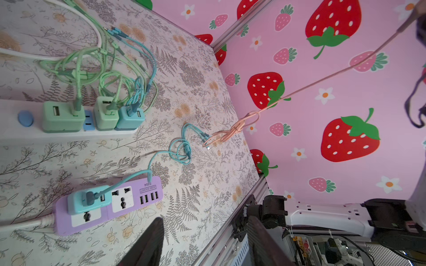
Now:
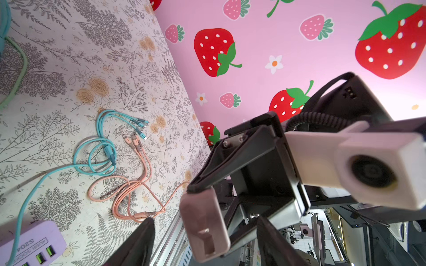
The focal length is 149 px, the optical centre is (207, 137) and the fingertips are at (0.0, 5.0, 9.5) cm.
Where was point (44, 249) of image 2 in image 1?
[154, 192]
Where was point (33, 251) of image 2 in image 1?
[150, 189]
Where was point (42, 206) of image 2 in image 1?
[152, 170]
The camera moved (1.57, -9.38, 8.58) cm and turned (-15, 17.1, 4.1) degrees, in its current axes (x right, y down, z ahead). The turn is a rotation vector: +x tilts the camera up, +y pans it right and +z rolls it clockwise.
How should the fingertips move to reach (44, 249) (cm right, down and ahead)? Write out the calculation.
Same point in image 1: (154, 192)
Lens distortion: small
Corrected for the turn = (154, 192) rotated by (15, -17.1, -4.1) degrees = (105, 161)
Disparity in y = 161 − 249 = -88 px
Pixels from centre = 161 − 137 = 24 px
Depth = (focal length × move down − pixels from centre × move ahead) / disparity = (149 × (-9.38) − 24 × 8.58) / (-88) = (-1397.62 − 205.92) / (-88) = -1603.54 / (-88) = 18.2 cm
Right of the camera ≈ -20.1 cm
Down from the camera ≈ 12.8 cm
From the fingertips = (right, down, depth) − fingertips = (-20.1, 12.8, 18.2) − (0.0, 5.0, 9.5) = (-20.1, 7.8, 8.7) cm
Between the fingers? no
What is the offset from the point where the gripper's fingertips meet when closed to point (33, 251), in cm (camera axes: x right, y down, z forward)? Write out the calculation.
Same point in image 1: (150, 189)
Lens distortion: small
Corrected for the turn = (150, 189) rotated by (15, -17.1, -4.1) degrees = (100, 159)
Disparity in y = 159 − 251 = -92 px
Pixels from centre = 159 − 137 = 22 px
Depth = (focal length × move down − pixels from centre × move ahead) / disparity = (149 × (-9.38) − 22 × 8.58) / (-92) = (-1397.62 − 188.76) / (-92) = -1586.38 / (-92) = 17.2 cm
Right of the camera ≈ -20.3 cm
Down from the camera ≈ 12.3 cm
From the fingertips = (right, down, depth) − fingertips = (-20.3, 12.3, 17.2) − (0.0, 5.0, 9.5) = (-20.3, 7.3, 7.7) cm
Between the fingers? no
